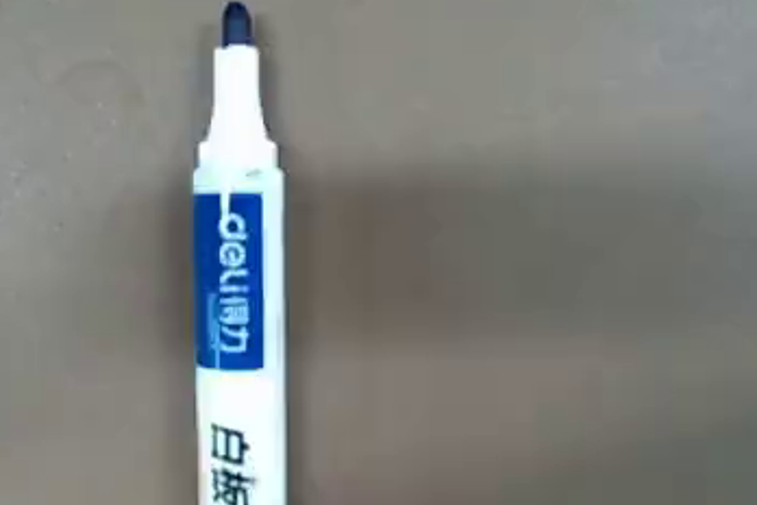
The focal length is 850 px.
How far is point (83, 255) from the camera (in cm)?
14.6
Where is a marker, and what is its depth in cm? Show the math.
Location: (238, 181)
Endpoints: (196, 405), (283, 404)
Apparent span = √((283 - 196)² + (405 - 404)²) = 87 px
Actual span ≈ 1.4 cm
Depth = focal length · actual span / apparent span = 850 · 1.4 / 87 = 13.7 cm
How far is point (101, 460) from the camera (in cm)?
15.1
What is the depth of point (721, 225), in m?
0.148
